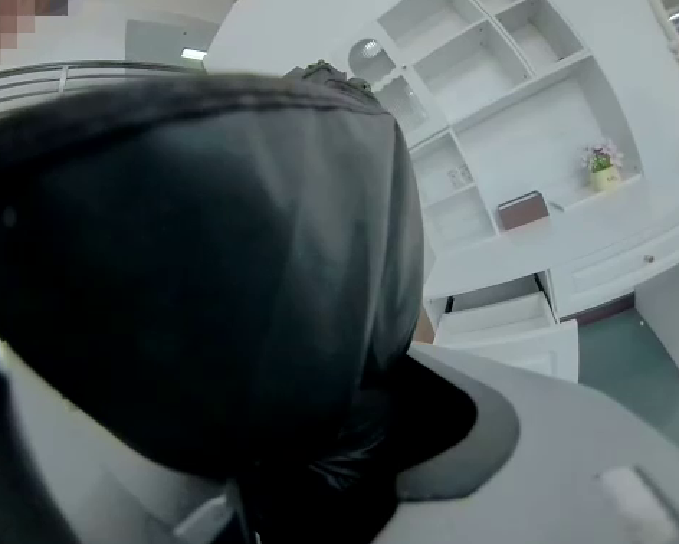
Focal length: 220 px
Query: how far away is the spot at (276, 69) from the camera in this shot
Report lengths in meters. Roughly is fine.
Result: roughly 1.17 m
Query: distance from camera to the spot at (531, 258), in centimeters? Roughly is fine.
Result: roughly 50 cm
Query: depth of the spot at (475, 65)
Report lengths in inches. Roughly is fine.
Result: roughly 25 in
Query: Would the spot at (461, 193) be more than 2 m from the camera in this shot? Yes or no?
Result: no
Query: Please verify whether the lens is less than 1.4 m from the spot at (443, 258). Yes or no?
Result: yes
